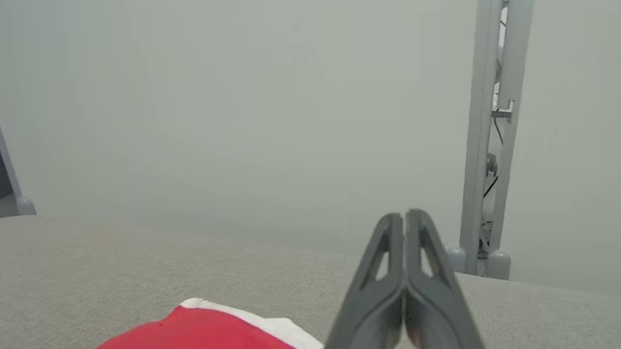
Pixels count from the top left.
From the viewpoint of this photo, pixel [88, 216] is 98.2 centimeters away.
Looking at pixel [560, 233] and pixel [601, 26], the camera sits closer to pixel [601, 26].
Checking pixel [105, 290] against pixel [525, 305], the one with less depth is pixel [525, 305].
The direct distance between pixel [105, 290] and pixel [601, 26] works out to 67.1 centimeters.
Pixel [496, 118] has a depth from the camera of 60.3 centimeters.
Pixel [543, 50] appears at a camera distance of 54.7 centimeters.
